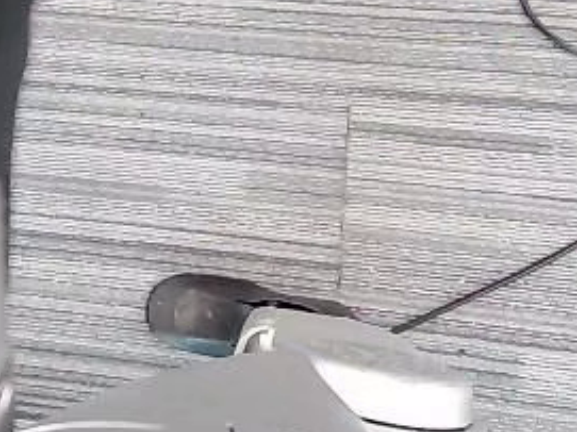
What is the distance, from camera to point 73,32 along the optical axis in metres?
0.592

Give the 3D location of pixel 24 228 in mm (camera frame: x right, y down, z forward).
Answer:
(-237, 15, 584)

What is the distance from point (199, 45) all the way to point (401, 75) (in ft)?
0.591

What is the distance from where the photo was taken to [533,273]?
66.4cm

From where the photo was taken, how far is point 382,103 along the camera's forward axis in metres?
0.624

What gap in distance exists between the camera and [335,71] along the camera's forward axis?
61.9 cm

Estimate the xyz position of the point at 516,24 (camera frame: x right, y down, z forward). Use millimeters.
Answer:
(196, -172, 643)

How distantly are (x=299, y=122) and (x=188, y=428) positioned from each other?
1.580 ft

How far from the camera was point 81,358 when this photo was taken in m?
0.610

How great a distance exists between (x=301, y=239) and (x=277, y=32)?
187 mm

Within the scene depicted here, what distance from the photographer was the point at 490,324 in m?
0.666

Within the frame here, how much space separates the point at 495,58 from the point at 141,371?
0.419 metres

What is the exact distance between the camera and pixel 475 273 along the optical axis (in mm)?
656

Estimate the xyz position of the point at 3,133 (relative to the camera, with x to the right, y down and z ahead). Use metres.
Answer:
(-0.029, -0.008, 0.064)

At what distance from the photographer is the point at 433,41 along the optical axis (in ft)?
2.067

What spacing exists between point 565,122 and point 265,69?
257 mm

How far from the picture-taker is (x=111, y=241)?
0.595 m

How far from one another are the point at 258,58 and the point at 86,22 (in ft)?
0.542
